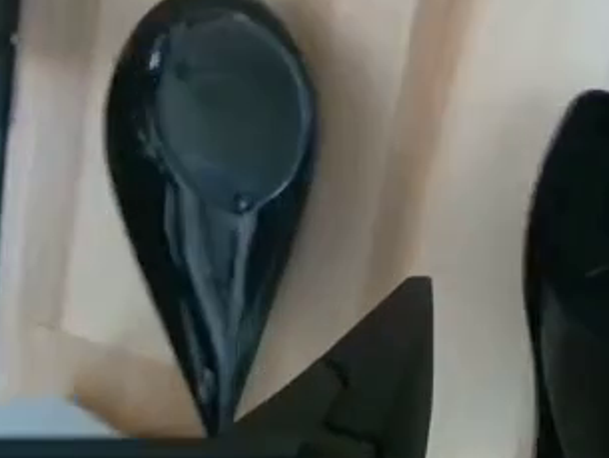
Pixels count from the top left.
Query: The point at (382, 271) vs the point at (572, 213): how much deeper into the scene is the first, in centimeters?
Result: 3.4 centimetres
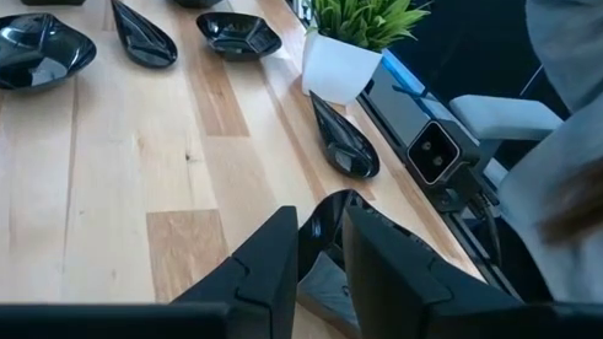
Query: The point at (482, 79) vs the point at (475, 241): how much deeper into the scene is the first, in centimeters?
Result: 175.1 centimetres
